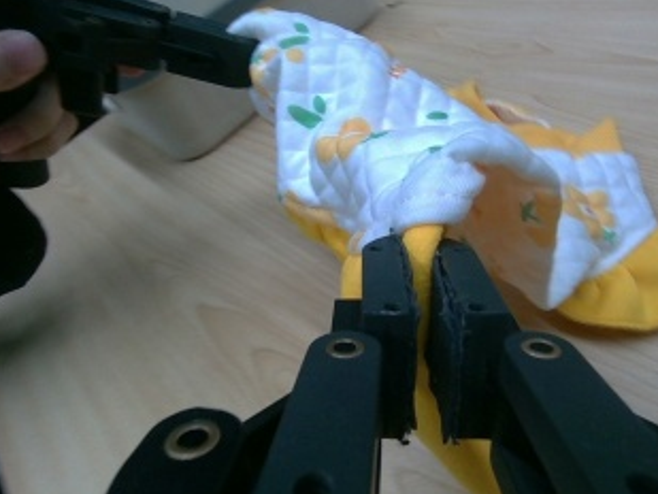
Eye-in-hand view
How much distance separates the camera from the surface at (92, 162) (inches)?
18.7

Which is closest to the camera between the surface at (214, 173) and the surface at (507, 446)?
surface at (507, 446)

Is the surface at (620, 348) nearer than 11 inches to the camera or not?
Yes.

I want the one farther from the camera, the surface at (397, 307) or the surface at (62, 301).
surface at (62, 301)

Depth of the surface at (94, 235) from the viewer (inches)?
15.0

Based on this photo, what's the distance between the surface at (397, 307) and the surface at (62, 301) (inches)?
12.9

